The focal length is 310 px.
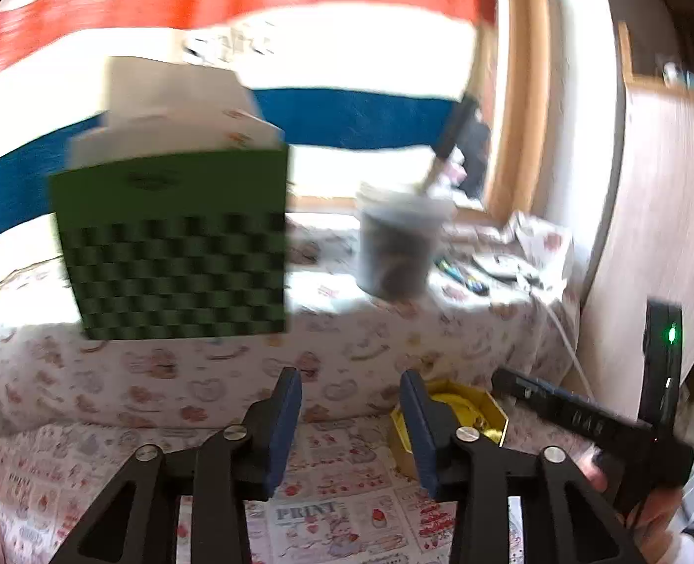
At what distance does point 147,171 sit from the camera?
13.8cm

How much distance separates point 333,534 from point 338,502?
0.033 m

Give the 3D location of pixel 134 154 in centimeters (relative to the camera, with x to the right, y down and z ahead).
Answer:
(-12.5, -7.7, 13.6)

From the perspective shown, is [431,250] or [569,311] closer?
[431,250]

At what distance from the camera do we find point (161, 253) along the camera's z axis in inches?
6.42

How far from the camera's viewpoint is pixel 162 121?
0.144m

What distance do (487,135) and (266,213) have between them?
1.343 ft

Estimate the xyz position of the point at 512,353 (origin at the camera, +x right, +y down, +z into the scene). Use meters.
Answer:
(0.221, 0.094, 0.353)

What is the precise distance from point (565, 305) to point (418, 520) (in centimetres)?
31.7

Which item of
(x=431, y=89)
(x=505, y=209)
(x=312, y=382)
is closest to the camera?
(x=431, y=89)

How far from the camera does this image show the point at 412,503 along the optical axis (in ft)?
0.722

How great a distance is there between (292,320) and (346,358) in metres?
0.068

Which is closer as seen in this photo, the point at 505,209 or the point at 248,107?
the point at 248,107

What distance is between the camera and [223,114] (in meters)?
0.161

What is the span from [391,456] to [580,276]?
360 millimetres

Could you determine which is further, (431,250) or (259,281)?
(431,250)

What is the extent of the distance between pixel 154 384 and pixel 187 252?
15.0cm

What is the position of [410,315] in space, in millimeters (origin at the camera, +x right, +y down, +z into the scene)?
(57, 30, 268)

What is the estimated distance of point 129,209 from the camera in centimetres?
14.3

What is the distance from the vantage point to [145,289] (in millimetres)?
170

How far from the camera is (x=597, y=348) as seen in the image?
0.309 m

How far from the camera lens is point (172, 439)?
0.807 ft

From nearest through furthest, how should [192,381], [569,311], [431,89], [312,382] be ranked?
[431,89] < [192,381] < [312,382] < [569,311]
